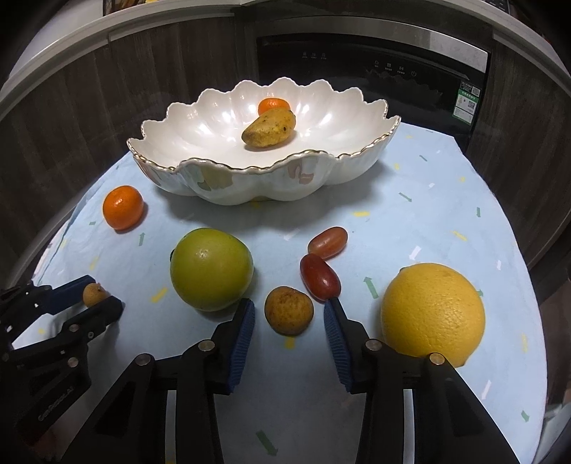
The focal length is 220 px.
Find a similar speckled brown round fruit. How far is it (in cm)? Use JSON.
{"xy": [288, 308], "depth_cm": 10.6}
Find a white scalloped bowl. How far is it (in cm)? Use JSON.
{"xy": [193, 152], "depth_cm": 24.0}
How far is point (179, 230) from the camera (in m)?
0.172
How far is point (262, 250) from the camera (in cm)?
15.7
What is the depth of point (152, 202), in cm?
19.8
